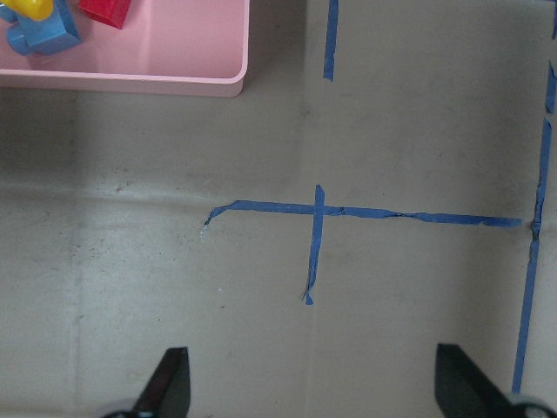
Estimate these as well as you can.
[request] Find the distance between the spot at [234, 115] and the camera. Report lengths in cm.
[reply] approximately 41.3 centimetres
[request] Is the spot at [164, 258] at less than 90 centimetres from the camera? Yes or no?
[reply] yes
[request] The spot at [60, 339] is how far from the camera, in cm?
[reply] approximately 42.4 centimetres
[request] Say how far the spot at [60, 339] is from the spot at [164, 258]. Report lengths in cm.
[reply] approximately 14.0 centimetres
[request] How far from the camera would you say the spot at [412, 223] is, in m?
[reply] approximately 0.430 metres
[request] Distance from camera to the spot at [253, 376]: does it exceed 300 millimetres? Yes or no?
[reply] yes
